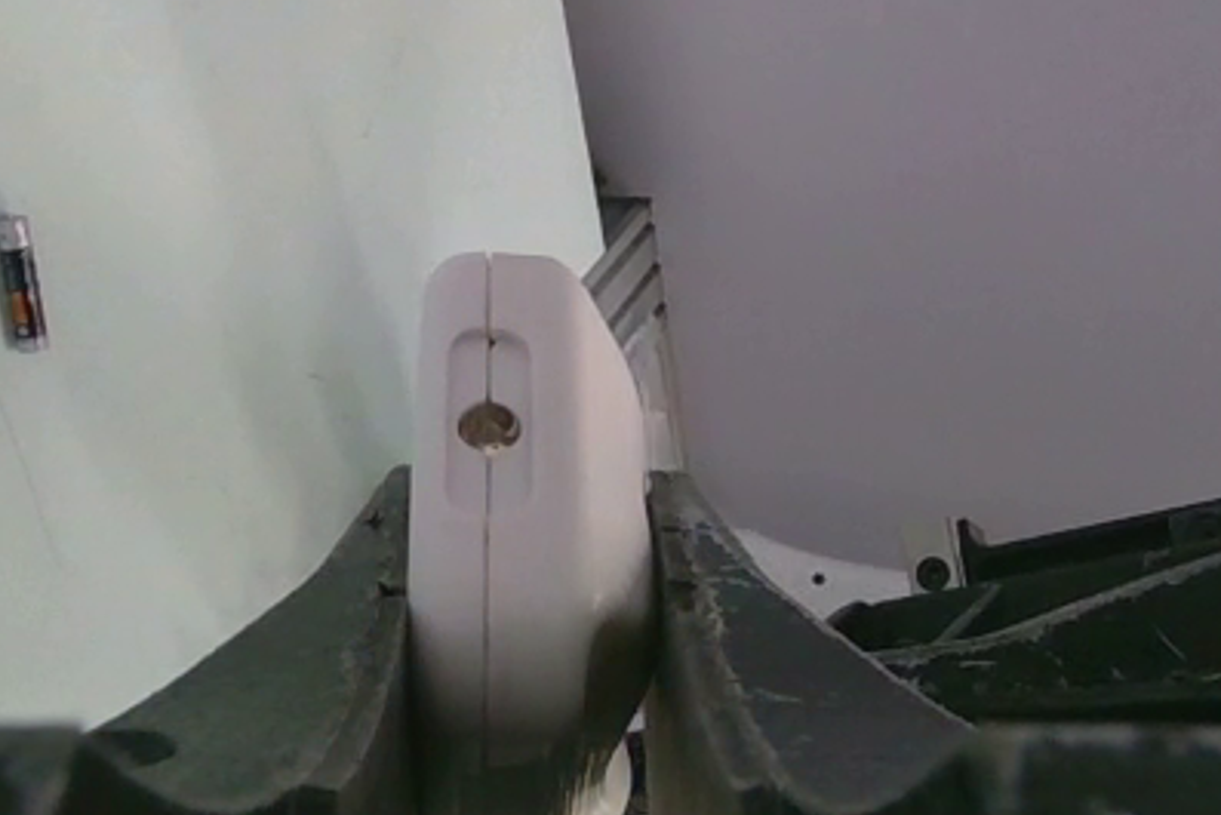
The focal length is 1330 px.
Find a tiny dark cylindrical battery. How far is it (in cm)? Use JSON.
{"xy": [13, 259], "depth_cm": 40.8}
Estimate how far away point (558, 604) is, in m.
0.105
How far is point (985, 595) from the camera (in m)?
0.207
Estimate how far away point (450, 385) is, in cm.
11.6
